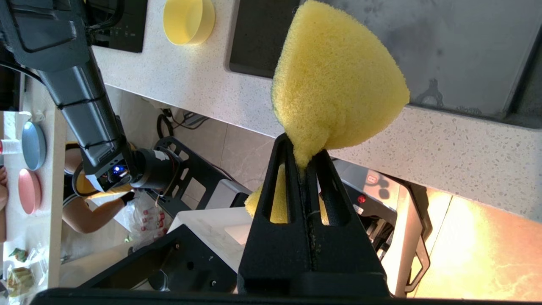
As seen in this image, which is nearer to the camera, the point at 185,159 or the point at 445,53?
the point at 445,53

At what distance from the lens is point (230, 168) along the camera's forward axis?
170.3 centimetres

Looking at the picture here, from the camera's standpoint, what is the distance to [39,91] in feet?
3.554

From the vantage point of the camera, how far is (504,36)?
46.8 cm

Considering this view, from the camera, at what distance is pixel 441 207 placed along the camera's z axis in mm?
1110

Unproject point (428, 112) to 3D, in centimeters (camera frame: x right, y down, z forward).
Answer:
(20.4, -5.0, 36.2)

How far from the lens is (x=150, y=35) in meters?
0.672

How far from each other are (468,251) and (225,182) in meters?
1.033

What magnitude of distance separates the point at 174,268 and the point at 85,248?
314.0 centimetres

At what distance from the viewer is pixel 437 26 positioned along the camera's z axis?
51.4 cm

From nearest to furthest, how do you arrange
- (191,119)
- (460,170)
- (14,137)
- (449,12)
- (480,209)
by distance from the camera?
(460,170)
(449,12)
(480,209)
(14,137)
(191,119)

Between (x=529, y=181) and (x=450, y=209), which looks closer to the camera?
(x=529, y=181)

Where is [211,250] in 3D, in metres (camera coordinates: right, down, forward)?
(-0.062, 0.101, 0.278)

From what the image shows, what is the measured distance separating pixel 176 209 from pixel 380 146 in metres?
0.464

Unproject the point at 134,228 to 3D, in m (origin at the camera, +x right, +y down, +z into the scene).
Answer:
(-0.970, 0.547, 1.936)

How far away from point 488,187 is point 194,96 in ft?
1.764

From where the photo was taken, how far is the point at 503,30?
0.468m

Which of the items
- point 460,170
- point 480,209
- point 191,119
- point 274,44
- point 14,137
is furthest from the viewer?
point 191,119

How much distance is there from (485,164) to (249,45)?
0.466 m

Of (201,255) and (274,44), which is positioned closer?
(201,255)

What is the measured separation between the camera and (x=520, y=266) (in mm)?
976

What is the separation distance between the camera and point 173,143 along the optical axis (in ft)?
2.199

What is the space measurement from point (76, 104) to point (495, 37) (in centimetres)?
68.9
